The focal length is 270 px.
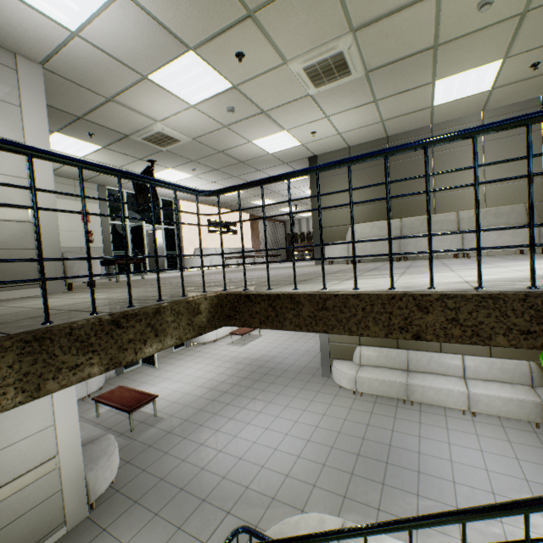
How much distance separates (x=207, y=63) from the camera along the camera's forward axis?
411 centimetres

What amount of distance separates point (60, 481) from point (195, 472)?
6.73ft

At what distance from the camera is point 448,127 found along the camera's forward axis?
257 inches

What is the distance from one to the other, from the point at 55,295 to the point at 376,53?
18.8 feet

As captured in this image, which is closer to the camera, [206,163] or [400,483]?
[400,483]

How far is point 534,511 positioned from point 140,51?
19.3ft

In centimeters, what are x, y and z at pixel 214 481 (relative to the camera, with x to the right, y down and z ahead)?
(-100, 365, 472)

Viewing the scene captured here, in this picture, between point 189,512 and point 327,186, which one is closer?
point 189,512

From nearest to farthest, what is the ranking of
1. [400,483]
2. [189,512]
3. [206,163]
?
[189,512], [400,483], [206,163]

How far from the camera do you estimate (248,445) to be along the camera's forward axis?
559 centimetres

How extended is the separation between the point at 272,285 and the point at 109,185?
946 centimetres

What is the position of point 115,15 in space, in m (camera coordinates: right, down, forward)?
(-1.85, -3.04, 3.23)

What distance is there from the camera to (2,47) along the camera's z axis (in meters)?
3.56

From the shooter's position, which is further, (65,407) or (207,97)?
(207,97)

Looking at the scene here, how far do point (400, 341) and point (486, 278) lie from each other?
19.1 ft

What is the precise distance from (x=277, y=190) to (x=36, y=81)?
29.3 feet

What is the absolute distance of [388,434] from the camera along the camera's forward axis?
5.61m

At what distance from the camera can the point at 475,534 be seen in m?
3.55

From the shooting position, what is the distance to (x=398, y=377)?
6781 mm

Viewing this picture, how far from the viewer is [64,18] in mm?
3217

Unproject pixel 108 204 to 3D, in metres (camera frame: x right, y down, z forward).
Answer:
(-5.86, -2.42, 9.73)

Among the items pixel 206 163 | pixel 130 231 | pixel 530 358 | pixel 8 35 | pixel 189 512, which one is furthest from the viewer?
pixel 130 231

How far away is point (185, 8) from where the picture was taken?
3205mm
